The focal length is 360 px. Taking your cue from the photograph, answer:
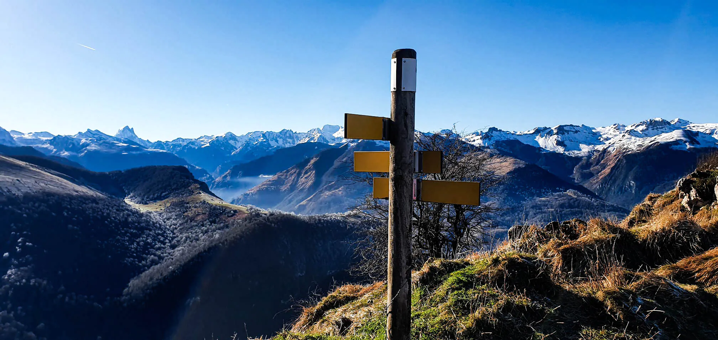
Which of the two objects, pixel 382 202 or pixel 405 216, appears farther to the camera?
pixel 382 202

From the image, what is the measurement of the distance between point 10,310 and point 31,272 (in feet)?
34.8

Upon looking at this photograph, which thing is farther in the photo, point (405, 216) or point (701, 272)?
point (701, 272)

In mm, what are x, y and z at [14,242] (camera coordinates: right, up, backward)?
(-75998, -16064, -78750)

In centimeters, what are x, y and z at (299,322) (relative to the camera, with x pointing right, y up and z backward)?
(-123, -313, -735)

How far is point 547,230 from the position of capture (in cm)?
709

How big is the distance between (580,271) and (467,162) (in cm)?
958

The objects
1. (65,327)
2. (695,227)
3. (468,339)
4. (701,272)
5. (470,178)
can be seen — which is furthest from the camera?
(65,327)

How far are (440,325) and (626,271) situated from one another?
9.35ft

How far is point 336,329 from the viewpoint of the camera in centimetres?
549

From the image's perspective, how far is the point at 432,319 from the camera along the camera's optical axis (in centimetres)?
460

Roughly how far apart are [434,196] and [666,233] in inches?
198

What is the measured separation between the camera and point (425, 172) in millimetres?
3590

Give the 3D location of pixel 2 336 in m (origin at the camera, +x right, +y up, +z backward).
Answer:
(-60.41, -28.26, -60.47)

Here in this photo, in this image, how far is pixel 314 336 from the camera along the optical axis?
5043mm

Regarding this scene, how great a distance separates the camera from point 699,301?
426cm

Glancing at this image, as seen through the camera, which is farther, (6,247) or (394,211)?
(6,247)

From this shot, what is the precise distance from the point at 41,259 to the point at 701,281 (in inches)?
4104

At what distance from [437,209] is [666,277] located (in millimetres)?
8580

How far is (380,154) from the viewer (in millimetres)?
3785

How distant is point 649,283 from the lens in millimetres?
4590

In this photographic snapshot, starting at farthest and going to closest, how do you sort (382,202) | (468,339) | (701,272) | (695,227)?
(382,202)
(695,227)
(701,272)
(468,339)

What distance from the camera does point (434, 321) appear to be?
179 inches
